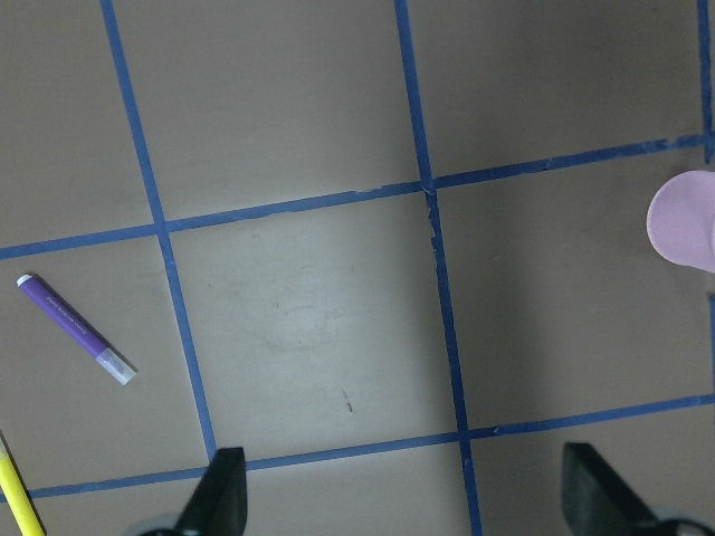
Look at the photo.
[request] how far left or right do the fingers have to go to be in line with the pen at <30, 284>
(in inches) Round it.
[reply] 12 in to the left
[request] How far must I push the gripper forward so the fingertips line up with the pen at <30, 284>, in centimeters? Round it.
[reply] 31 cm
